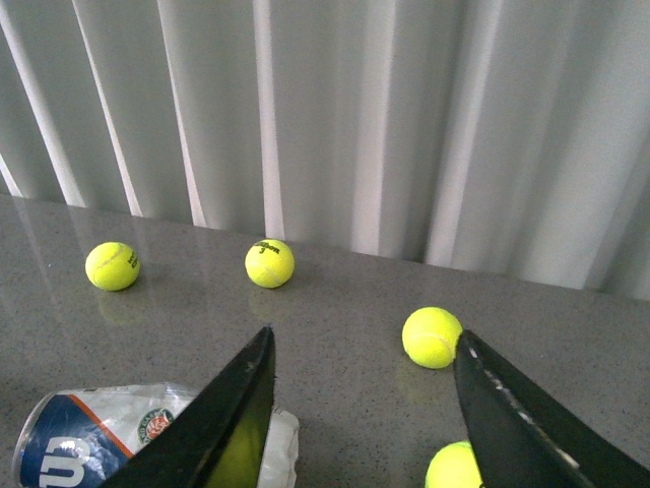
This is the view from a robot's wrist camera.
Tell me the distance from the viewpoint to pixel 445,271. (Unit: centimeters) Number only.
63.5
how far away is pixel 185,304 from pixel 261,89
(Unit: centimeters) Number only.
31.2
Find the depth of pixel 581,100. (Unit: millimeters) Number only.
498
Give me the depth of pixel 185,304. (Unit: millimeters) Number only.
549
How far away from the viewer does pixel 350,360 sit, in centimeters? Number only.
46.8
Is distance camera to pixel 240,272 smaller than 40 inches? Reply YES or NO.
YES.
